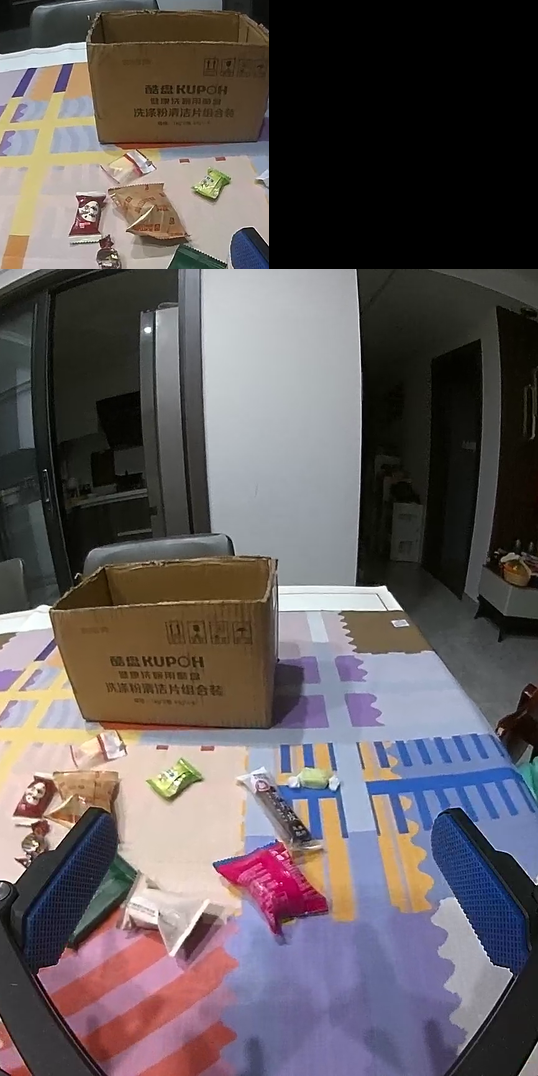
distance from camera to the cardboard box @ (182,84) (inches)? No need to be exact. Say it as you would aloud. fourteen inches
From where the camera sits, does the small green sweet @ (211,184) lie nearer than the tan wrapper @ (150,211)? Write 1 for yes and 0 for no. 0
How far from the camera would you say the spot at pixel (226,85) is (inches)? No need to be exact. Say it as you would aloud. fourteen inches
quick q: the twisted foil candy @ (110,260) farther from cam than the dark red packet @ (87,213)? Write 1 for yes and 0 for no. 0
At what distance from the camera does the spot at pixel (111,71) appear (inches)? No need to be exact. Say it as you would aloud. fourteen inches
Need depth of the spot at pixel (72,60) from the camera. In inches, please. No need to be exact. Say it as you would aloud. twenty-seven inches
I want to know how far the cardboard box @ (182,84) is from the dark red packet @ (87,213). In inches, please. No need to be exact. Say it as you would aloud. seven inches
